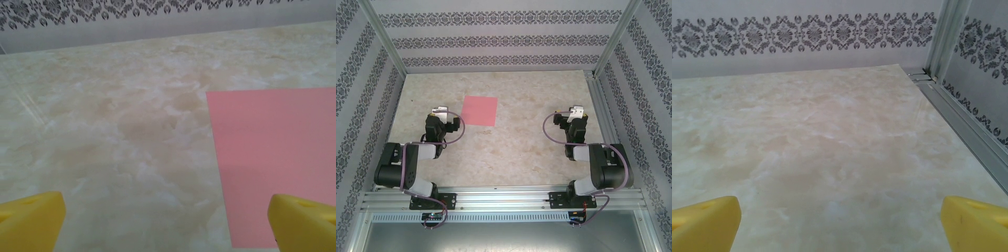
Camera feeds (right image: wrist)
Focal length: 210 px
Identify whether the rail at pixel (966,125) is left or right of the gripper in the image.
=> right
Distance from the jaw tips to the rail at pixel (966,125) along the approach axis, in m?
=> 0.235
